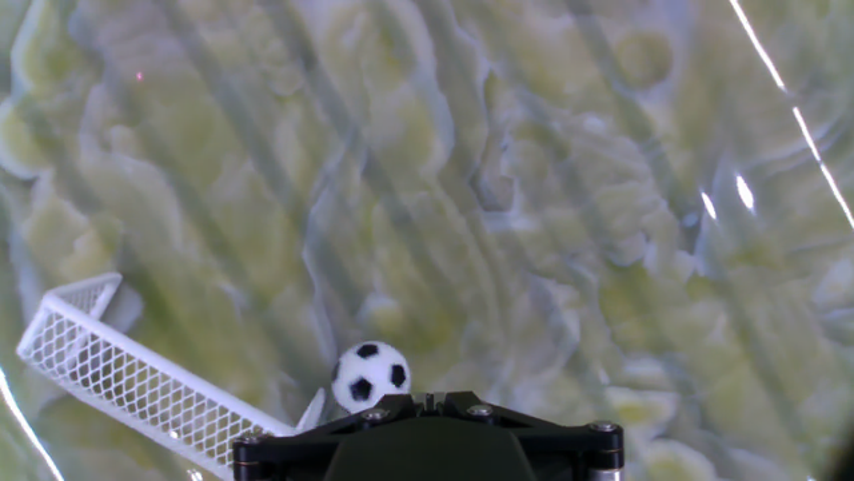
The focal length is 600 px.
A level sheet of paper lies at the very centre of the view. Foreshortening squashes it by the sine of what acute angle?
82°

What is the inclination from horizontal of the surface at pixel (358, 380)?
25°

